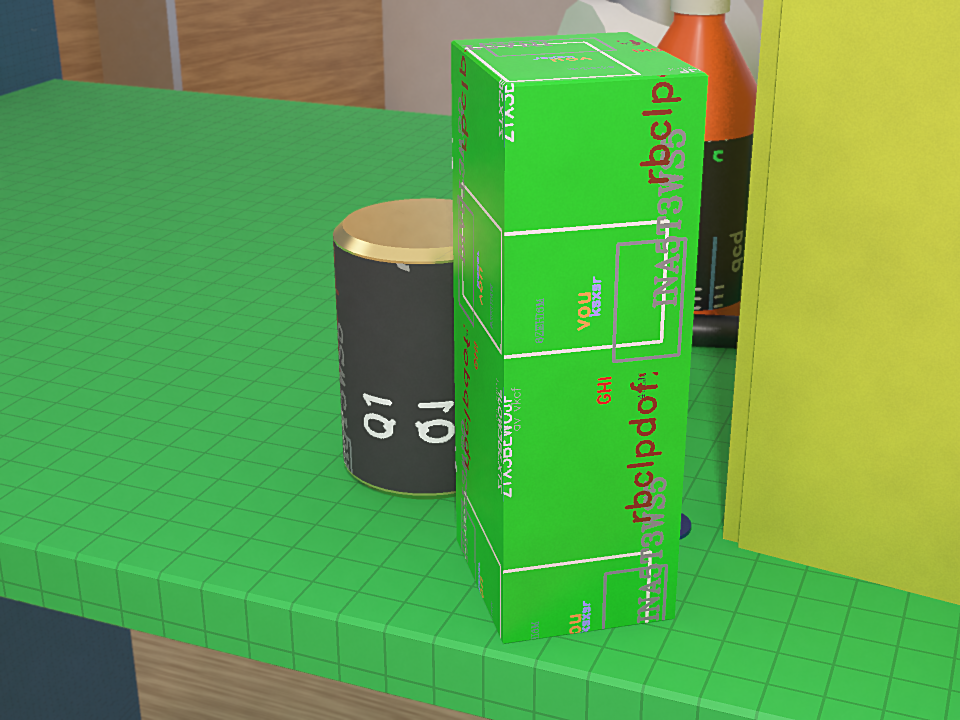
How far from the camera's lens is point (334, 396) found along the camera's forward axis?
0.672 m

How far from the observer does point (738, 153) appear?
70.6cm

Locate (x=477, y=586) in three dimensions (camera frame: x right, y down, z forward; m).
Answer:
(-0.001, 0.084, 0.518)

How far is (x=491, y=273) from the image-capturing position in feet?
1.461

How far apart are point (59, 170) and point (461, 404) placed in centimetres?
63.5

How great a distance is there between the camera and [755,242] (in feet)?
1.634

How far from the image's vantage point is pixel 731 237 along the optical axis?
0.723m

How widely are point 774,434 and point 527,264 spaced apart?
0.142 metres

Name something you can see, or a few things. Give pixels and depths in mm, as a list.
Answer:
- box (573, 323): 441 mm

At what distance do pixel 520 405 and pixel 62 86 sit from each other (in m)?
0.993

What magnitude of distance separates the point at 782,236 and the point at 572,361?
0.098m

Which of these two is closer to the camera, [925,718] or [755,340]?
[925,718]

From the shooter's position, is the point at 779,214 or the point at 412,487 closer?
the point at 779,214

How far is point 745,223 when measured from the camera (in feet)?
2.391

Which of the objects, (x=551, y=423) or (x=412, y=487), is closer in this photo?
(x=551, y=423)

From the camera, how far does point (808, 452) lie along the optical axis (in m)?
0.513

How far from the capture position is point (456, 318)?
506 mm

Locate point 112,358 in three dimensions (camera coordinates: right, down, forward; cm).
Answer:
(-18.9, -0.1, 71.6)
